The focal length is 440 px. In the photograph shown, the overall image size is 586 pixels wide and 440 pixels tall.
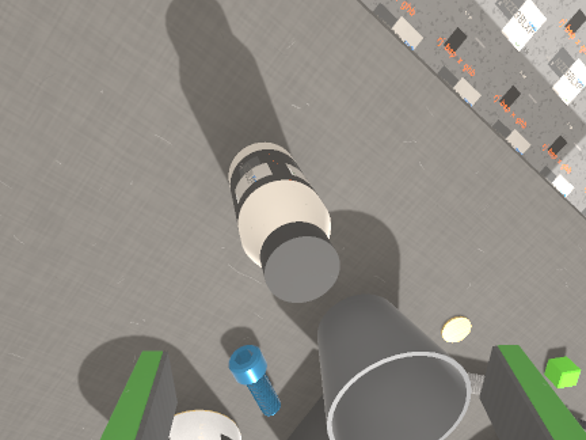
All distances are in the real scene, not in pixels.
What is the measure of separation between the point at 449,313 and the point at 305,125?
0.635 feet

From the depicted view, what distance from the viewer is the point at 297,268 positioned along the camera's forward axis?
0.556 feet

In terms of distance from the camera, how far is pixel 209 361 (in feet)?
1.053

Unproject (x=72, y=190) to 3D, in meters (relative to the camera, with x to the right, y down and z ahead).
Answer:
(-0.127, -0.017, 0.248)

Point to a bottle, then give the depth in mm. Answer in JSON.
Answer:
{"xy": [282, 223], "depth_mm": 177}

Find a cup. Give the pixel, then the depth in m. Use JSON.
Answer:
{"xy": [391, 393], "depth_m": 0.322}

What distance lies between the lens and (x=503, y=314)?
14.20 inches

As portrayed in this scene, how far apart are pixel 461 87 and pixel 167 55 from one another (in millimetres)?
1067

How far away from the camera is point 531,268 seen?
0.345m

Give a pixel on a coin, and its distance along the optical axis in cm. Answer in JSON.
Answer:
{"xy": [456, 329], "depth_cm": 35.4}

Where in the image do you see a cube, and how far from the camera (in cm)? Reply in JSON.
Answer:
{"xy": [562, 372], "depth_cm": 38.0}

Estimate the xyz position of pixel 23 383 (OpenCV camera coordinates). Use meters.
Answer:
(-0.184, 0.112, 0.297)

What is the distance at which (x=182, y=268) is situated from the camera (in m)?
0.284

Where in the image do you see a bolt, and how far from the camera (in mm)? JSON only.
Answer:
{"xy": [255, 378], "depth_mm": 304}

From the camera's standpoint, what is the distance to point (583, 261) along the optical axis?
1.159 feet

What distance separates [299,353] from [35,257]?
7.60 inches

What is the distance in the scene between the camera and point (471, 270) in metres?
0.334

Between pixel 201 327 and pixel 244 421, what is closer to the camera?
pixel 201 327

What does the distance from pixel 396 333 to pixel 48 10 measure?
0.258 meters

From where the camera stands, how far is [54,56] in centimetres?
21.7
